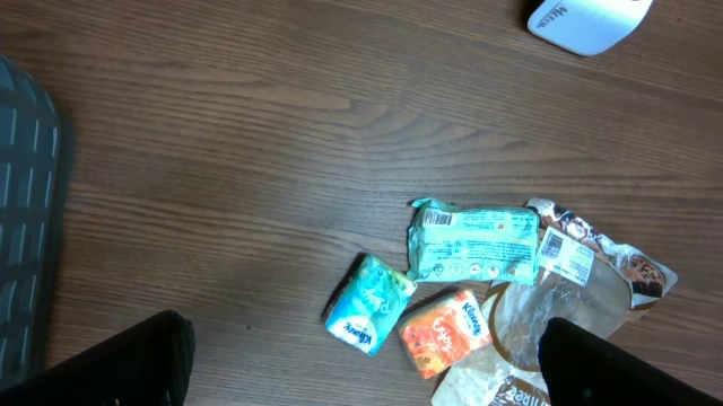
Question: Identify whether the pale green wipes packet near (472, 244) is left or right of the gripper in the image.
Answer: Right

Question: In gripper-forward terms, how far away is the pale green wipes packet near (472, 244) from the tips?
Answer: Roughly 8.3 in

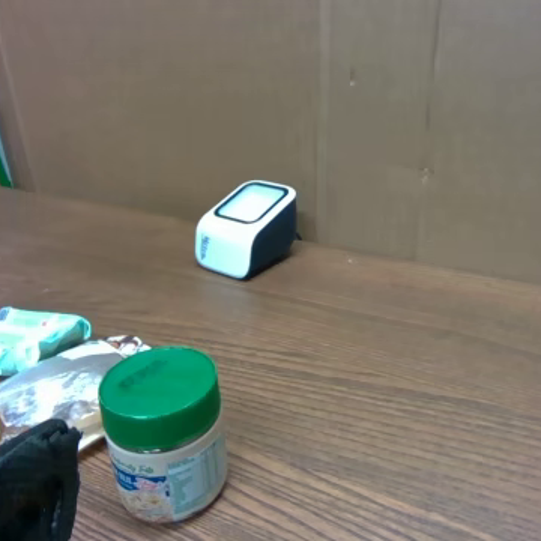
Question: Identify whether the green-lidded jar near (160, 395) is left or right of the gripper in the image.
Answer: Left

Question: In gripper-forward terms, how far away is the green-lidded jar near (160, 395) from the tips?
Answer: Roughly 5.5 in

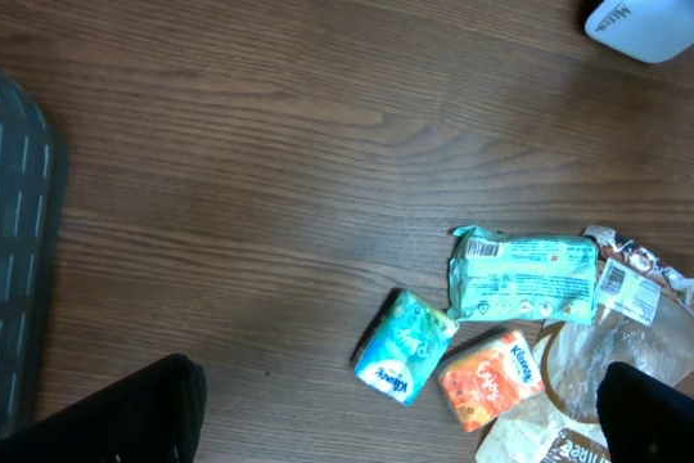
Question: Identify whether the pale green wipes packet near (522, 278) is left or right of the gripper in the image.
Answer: Right

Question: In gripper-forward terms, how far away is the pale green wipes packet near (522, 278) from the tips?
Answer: Roughly 8.3 in

